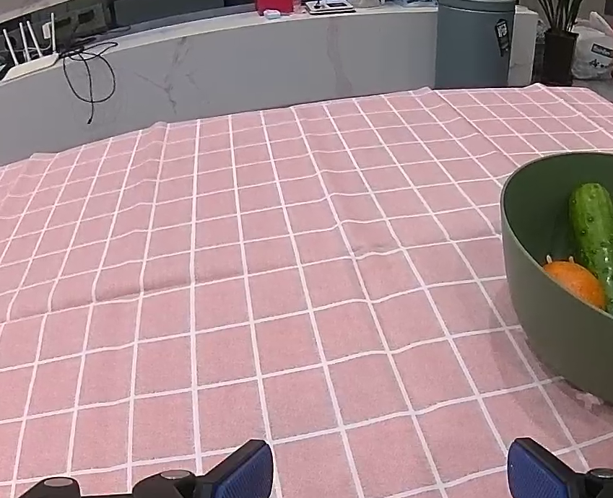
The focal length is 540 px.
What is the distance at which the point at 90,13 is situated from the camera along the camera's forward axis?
166.9cm

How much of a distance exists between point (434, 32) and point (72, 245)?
1556mm

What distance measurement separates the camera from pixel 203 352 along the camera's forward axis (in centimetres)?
32.2

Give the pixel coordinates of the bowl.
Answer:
(539, 242)

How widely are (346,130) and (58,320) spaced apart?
35.4 centimetres

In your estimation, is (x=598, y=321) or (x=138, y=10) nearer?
(x=598, y=321)

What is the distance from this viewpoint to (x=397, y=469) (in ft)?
0.794

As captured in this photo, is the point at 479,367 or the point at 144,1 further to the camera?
the point at 144,1

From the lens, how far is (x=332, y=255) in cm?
38.7

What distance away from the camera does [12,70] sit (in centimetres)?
159.1

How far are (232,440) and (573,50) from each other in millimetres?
2074

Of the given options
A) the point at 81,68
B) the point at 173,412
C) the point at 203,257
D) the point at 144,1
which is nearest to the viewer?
the point at 173,412

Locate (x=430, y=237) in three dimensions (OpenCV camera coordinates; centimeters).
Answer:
(9.2, -1.0, 39.6)

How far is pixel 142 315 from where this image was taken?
14.03 inches

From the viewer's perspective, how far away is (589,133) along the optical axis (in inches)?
21.61

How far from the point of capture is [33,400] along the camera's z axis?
30.3 cm

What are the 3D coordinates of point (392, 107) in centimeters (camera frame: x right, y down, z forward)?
(9.8, -17.1, 62.5)

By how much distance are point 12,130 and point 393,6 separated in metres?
1.332
